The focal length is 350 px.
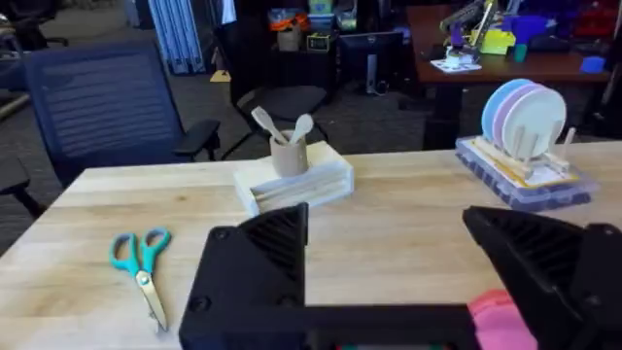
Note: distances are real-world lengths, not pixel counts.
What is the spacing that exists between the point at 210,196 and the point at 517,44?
4.964 feet

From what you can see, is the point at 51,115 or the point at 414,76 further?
the point at 414,76

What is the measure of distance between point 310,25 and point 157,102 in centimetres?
220.5

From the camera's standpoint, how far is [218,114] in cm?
291.9

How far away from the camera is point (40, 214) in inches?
47.13

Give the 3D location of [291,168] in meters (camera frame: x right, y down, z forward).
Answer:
(-0.028, -0.017, 0.574)

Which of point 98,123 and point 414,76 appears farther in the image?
point 414,76

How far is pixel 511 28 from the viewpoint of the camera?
154.4 cm

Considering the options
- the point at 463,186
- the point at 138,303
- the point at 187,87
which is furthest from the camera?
the point at 187,87

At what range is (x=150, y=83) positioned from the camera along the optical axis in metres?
1.272

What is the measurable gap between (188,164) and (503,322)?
620 mm

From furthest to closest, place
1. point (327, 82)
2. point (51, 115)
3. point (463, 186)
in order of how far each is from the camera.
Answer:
1. point (327, 82)
2. point (51, 115)
3. point (463, 186)

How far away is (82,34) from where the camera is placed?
3.992m

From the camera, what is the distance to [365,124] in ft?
9.041

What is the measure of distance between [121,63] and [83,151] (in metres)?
0.339

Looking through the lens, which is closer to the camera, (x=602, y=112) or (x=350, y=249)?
(x=350, y=249)

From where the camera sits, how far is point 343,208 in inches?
23.21

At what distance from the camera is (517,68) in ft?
4.529

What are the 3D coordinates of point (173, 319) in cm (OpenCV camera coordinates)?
(-16.6, 17.3, 43.6)

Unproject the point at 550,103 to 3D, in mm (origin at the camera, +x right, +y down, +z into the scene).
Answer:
(383, -119, 559)

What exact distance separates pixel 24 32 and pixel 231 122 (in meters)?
2.357

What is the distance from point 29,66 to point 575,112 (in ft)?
10.649

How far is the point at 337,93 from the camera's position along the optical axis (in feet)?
10.915
